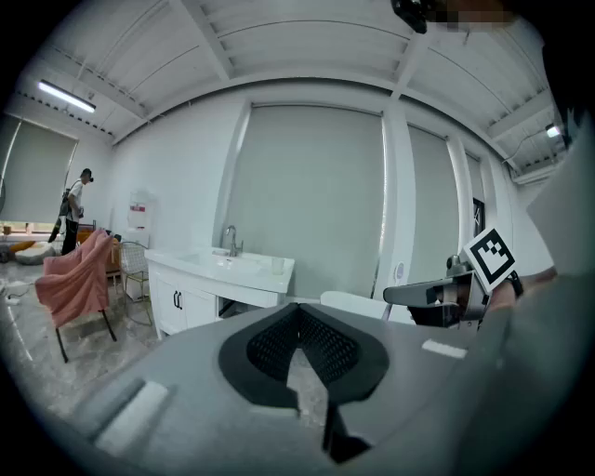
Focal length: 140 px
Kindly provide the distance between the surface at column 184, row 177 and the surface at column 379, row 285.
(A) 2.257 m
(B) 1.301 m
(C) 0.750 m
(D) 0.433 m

(A) 2.257 m

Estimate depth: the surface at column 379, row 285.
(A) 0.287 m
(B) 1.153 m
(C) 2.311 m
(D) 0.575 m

(B) 1.153 m

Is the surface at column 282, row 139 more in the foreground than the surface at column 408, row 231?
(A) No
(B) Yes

(A) No

